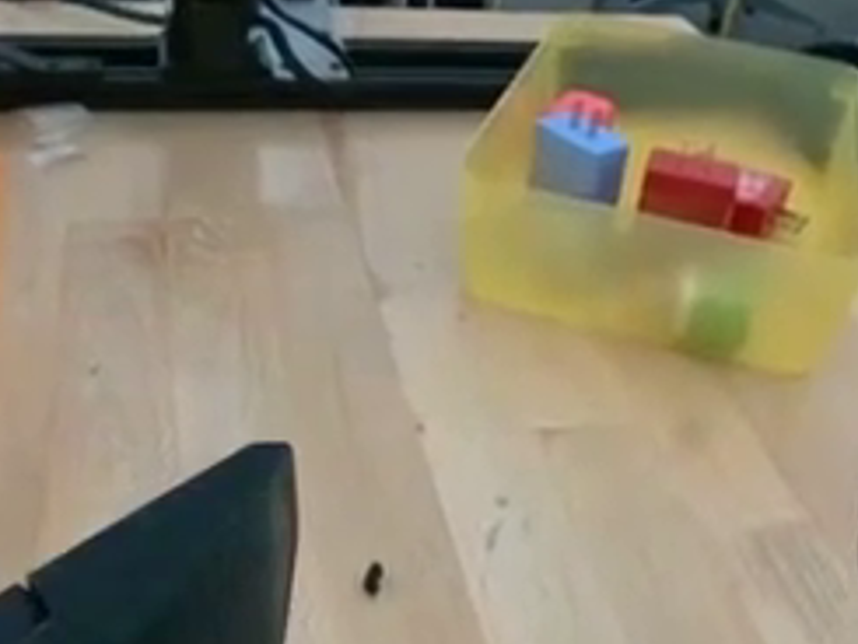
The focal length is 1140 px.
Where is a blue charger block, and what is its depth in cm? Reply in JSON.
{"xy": [579, 162], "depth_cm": 56.6}
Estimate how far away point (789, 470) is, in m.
0.454
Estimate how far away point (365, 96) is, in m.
0.697
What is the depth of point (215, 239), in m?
0.554
